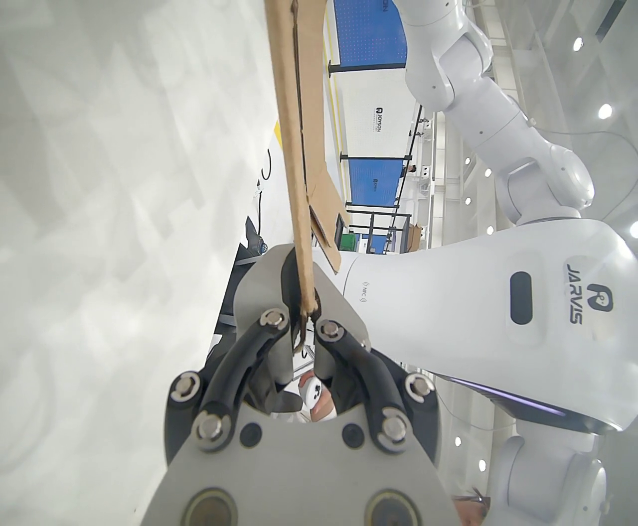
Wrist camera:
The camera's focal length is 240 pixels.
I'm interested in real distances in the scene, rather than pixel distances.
line length the spot at (120, 447) to the spot at (180, 10) - 41 cm
more distant: the spot at (160, 374) or the spot at (242, 435) - the spot at (160, 374)
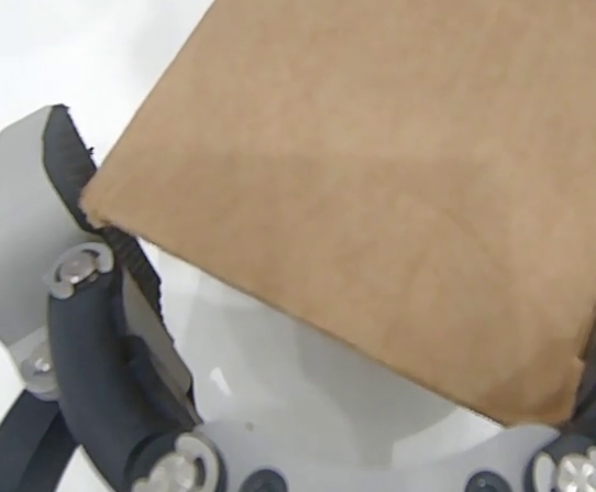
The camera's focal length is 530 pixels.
line length the spot at (136, 50) to the spot at (351, 326) - 14 cm
more distant: the spot at (109, 129) or the spot at (385, 330) - the spot at (109, 129)
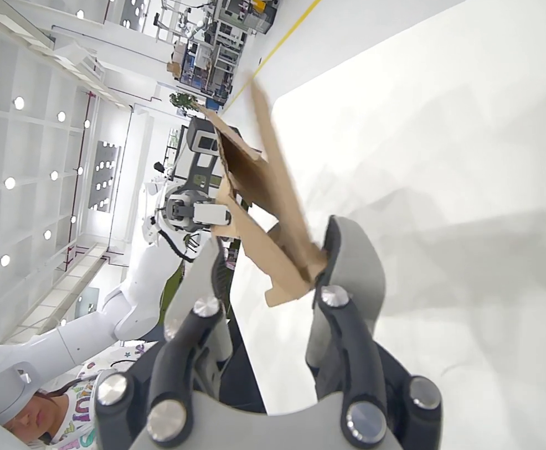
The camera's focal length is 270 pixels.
line length the spot at (30, 317) to the spot at (382, 134) - 705 cm
more distant: the spot at (119, 190) or the spot at (30, 317) - the spot at (119, 190)
